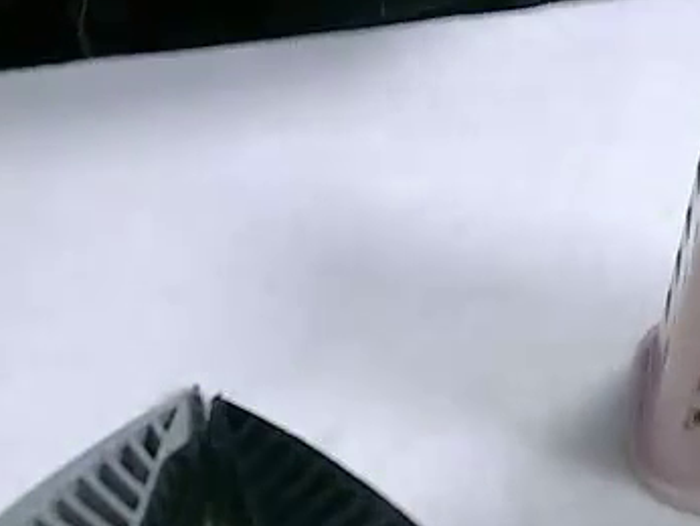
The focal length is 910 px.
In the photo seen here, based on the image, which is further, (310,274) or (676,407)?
(310,274)

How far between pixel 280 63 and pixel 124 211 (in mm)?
123

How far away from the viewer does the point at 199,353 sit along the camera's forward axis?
29.9 centimetres

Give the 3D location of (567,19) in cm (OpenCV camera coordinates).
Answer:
(10.3, -11.6, 44.7)

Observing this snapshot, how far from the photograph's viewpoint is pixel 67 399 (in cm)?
28.8

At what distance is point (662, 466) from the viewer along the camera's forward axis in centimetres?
25.3

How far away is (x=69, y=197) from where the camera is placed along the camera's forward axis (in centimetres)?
36.9

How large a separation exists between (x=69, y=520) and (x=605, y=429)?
7.86 inches

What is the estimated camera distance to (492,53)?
43.0 cm

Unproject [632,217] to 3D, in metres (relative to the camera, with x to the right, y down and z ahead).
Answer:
(0.100, -0.016, 0.337)

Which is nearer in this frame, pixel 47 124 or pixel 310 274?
pixel 310 274

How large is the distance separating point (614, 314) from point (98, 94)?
0.259 metres

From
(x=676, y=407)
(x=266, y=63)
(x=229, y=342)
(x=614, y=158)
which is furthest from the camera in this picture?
(x=266, y=63)

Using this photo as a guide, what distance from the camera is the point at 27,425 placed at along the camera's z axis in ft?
0.922

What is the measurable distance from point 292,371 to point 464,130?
0.476ft

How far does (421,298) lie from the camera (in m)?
0.312

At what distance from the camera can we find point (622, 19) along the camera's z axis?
0.443 m

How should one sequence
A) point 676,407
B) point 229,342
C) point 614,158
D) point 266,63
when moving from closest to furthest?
point 676,407 → point 229,342 → point 614,158 → point 266,63

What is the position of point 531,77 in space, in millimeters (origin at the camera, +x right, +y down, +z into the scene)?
(79, -81, 411)

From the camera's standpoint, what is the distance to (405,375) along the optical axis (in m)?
0.287

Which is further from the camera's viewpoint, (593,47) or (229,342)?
(593,47)

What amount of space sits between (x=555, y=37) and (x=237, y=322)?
8.80 inches

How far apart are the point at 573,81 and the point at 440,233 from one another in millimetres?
115
